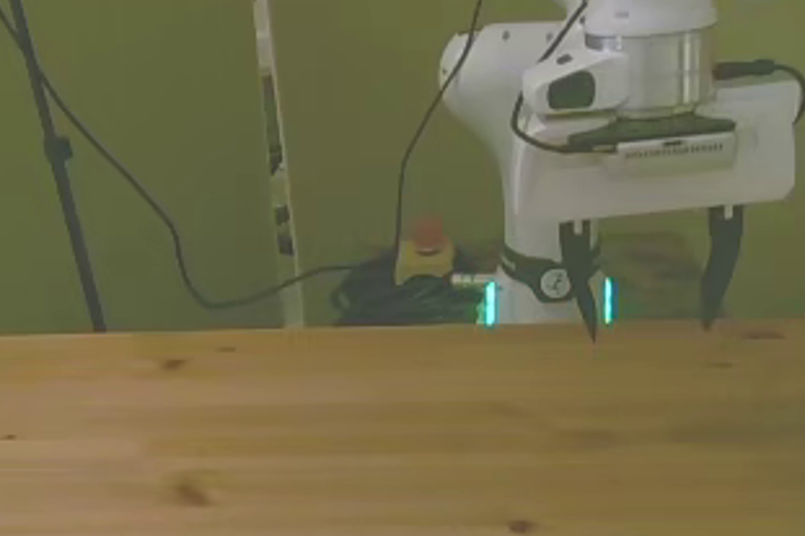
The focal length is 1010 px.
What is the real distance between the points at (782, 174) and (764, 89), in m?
0.059
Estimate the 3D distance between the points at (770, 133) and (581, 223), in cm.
13.8
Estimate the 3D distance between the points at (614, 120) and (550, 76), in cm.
5.3
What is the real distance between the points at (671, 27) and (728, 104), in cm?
7.7
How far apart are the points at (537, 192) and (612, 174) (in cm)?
5.3
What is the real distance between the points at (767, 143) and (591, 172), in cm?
11.9
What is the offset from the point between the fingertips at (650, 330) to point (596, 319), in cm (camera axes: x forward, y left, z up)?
-1.5, 4.4, 0.7
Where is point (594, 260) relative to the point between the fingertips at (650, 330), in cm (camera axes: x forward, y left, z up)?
-3.6, 5.1, 4.8
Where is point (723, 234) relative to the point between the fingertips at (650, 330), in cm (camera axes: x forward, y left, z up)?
-4.8, -4.0, 6.5
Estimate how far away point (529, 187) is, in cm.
70.0
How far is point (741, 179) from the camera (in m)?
0.696
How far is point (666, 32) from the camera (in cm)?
62.8
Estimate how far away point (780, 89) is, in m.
0.681
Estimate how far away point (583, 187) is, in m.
0.701
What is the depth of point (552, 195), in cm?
70.4
